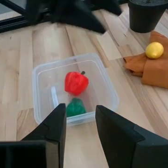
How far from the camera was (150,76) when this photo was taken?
39.2 cm

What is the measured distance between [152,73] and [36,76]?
0.28 m

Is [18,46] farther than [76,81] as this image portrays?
Yes

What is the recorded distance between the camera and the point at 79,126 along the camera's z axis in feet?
1.13

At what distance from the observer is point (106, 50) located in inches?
19.55

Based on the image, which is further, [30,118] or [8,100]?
[8,100]

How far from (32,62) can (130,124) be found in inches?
18.01

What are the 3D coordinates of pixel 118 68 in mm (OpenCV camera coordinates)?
(95, -44, 446)

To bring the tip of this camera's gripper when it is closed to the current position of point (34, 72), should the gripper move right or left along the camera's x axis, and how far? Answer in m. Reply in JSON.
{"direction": "left", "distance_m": 0.116}

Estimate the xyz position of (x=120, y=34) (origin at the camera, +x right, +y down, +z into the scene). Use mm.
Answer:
(123, -172, 543)

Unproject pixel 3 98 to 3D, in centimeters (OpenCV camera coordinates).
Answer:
(-22.6, 4.0, 40.1)

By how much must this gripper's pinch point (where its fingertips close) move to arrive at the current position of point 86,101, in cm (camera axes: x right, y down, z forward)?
(0.8, 2.5, 27.2)

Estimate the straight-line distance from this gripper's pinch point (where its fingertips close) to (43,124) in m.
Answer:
0.04

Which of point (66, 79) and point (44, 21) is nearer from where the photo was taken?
point (66, 79)

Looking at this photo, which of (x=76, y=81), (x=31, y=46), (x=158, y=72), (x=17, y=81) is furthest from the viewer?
(x=31, y=46)

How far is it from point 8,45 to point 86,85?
15.02 inches

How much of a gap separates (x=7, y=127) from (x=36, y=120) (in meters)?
0.12

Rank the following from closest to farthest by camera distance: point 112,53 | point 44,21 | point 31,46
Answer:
point 112,53 → point 31,46 → point 44,21

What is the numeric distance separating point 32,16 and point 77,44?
346 millimetres

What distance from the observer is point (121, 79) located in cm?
42.1

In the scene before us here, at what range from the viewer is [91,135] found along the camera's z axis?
1.079 feet

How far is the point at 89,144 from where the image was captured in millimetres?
318

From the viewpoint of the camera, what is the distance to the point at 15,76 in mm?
451

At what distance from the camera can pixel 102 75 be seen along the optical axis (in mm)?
347

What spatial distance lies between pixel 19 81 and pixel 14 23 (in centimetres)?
33.5

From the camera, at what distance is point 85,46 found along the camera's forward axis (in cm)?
51.6

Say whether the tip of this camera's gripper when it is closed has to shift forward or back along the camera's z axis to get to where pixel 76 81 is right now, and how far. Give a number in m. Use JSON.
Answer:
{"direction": "forward", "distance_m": 0.248}
